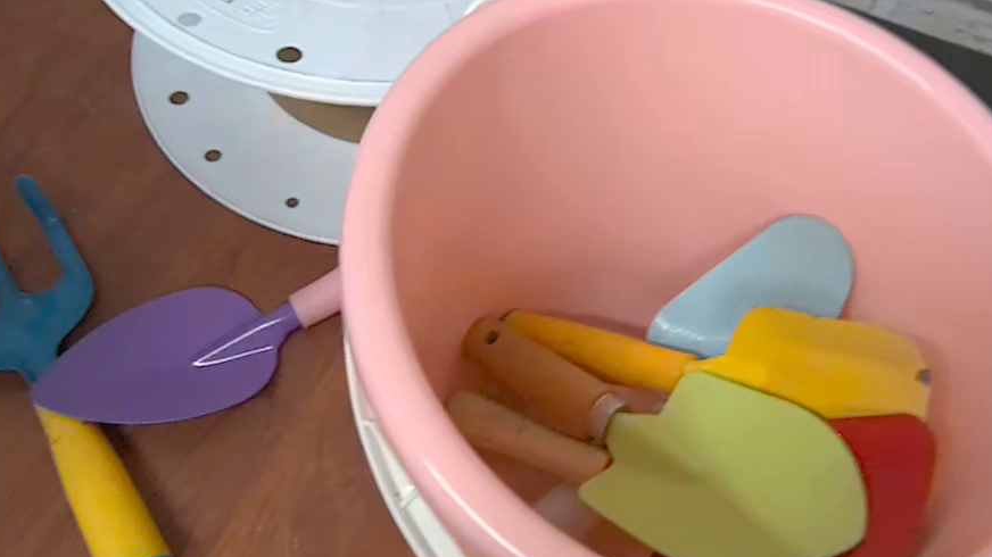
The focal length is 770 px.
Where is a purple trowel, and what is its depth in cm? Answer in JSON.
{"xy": [182, 356], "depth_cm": 36.9}
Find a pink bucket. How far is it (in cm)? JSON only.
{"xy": [629, 115], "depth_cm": 30.1}
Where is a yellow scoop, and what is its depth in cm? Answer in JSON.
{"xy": [834, 366], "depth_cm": 27.0}
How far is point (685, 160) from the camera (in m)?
0.317
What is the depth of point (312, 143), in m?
0.439
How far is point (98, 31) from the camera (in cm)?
46.6
